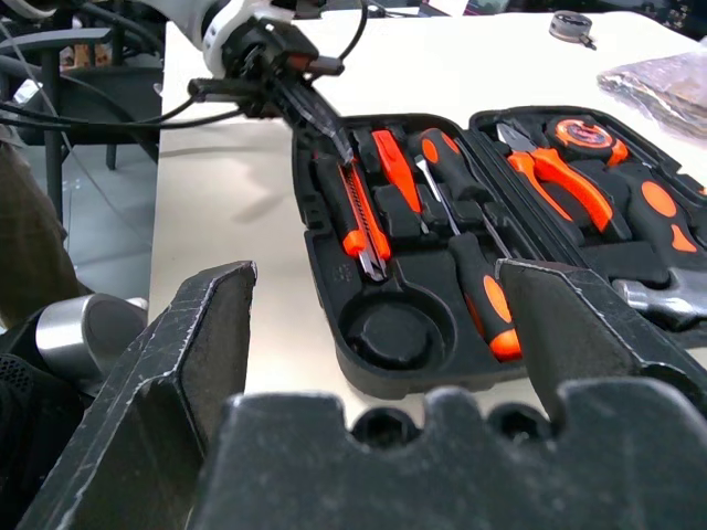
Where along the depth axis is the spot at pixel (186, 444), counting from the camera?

6.3 cm

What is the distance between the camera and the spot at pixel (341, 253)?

26.9 cm

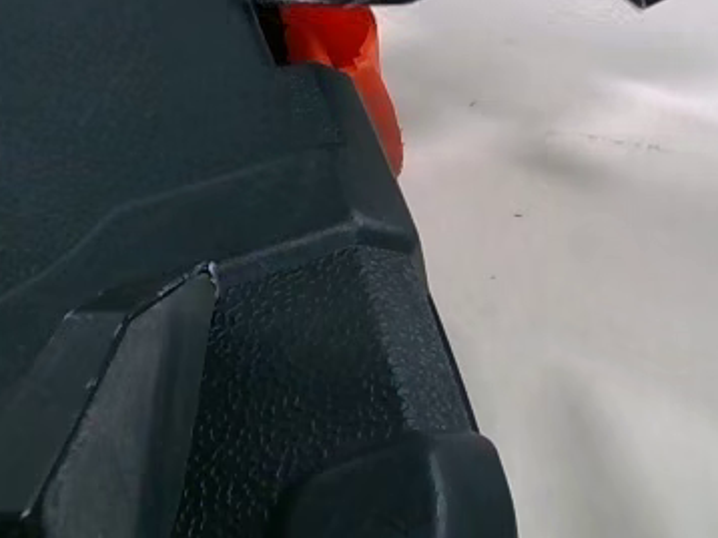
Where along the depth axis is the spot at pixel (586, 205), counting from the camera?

18.9 cm

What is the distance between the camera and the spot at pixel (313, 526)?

8.8 cm

